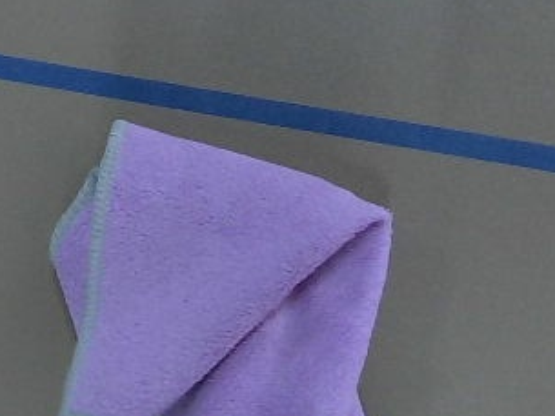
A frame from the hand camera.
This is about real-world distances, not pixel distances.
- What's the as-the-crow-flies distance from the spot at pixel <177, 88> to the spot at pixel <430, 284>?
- 13.2 cm
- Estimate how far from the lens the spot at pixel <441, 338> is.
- 34.4 cm
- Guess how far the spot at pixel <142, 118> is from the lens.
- 35.2 cm
